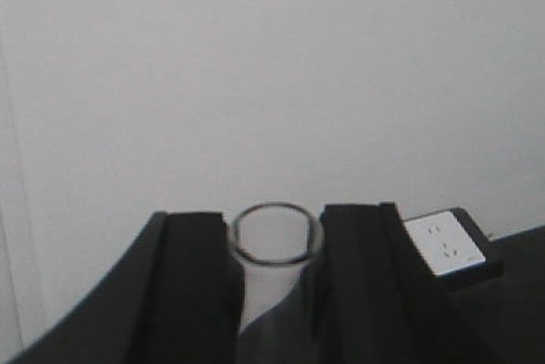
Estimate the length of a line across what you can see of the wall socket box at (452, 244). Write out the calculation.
True size ≈ 10.2 cm
Endpoints: (432, 213), (476, 282)
Size in pixels = √((476 - 432)² + (282 - 213)²) = 82 px
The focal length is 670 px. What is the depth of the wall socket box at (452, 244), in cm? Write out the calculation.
Distance = focal length × true size / size in pixels = 670 × 10.2 / 82 = 83.3 cm
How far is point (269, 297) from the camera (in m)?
0.107
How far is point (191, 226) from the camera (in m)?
0.113
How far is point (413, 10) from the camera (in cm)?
86.7
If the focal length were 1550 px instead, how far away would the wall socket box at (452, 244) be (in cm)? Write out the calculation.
Distance = focal length × true size / size in pixels = 1550 × 10.2 / 82 = 192.8 cm
